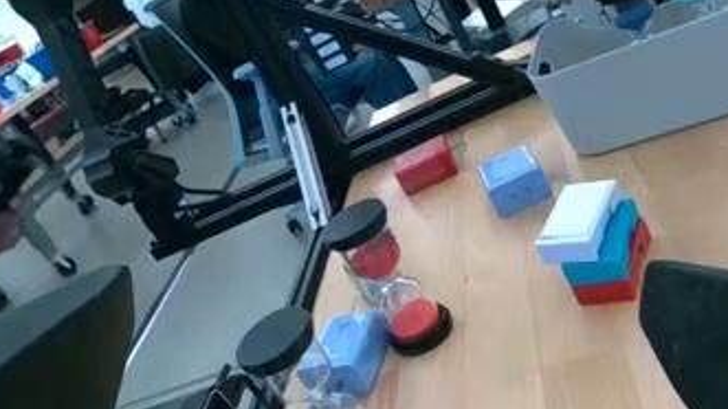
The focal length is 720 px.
Operator: Edge to edge, how wide is the blue block at (x=511, y=174)?
A) 27 mm
B) 44 mm
Robot: B) 44 mm
Operator: Which is the more faraway one, the blue block at (x=511, y=174) or the red block at (x=427, y=166)?
A) the red block
B) the blue block
Robot: A) the red block
Operator: What is the distance between the camera and the small grey bin?
A) 208 mm
B) 334 mm
C) 535 mm
Robot: C) 535 mm
